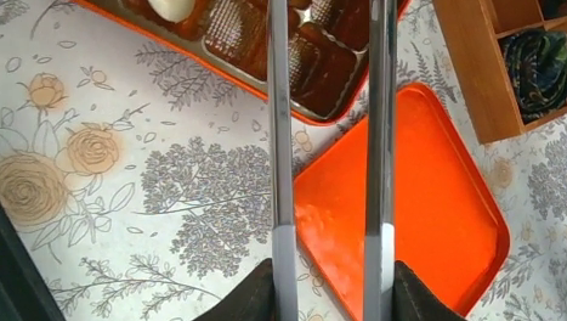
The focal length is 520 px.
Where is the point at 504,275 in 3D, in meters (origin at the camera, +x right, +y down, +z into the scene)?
(0.210, 0.109, 0.470)

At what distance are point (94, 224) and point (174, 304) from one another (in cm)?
6.6

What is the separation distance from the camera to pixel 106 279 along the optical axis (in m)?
0.30

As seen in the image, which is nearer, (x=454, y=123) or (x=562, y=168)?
(x=454, y=123)

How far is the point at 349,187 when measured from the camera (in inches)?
15.41

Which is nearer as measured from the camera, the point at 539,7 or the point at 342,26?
the point at 342,26

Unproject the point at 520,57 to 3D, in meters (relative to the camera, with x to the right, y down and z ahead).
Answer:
(0.211, -0.092, 0.450)

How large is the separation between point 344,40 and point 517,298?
0.32m

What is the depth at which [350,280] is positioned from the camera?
37.6cm

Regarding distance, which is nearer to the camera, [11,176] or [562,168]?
[11,176]

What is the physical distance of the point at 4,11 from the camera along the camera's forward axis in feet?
0.99

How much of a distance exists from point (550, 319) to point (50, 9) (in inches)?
19.82

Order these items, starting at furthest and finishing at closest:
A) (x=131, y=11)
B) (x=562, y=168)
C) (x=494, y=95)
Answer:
1. (x=562, y=168)
2. (x=494, y=95)
3. (x=131, y=11)

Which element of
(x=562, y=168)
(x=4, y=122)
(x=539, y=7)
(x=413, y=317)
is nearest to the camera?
(x=413, y=317)

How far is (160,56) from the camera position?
342 mm

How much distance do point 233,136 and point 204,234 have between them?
68 millimetres

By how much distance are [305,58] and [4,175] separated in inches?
6.90

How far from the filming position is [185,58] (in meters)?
0.35

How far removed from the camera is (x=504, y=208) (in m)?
0.49

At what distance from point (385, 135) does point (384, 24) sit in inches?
1.11

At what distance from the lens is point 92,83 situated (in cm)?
31.9

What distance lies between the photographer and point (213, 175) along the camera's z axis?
344 millimetres

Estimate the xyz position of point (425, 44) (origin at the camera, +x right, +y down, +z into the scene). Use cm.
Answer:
(12.9, -10.4, 46.9)
